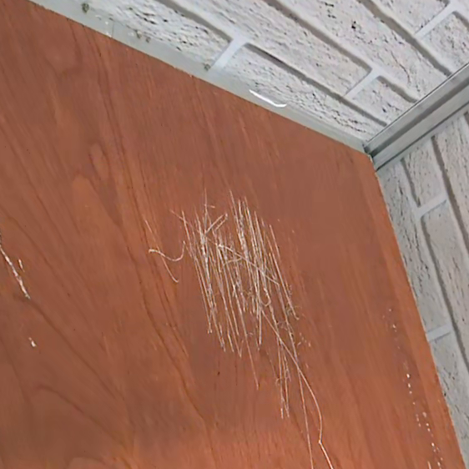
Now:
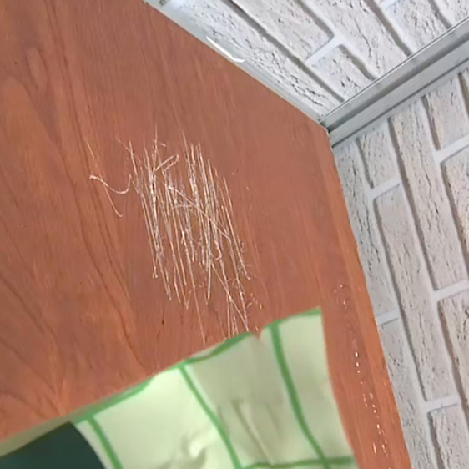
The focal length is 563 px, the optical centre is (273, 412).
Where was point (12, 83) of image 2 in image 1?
[79, 179]
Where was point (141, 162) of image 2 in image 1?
[193, 227]
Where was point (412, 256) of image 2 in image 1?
[462, 271]
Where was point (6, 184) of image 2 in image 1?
[78, 271]
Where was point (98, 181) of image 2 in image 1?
[155, 251]
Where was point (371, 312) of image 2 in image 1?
[424, 329]
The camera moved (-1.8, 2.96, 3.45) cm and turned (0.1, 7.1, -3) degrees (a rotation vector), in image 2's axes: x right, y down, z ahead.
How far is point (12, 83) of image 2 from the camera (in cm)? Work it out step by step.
Same point in image 1: (79, 179)
Lens distortion: small, but non-square pixels can throw off triangulation
Depth: about 37.1 cm
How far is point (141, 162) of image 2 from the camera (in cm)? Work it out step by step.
Same point in image 1: (193, 227)
Lens distortion: small, but non-square pixels can throw off triangulation
Depth: about 45.9 cm
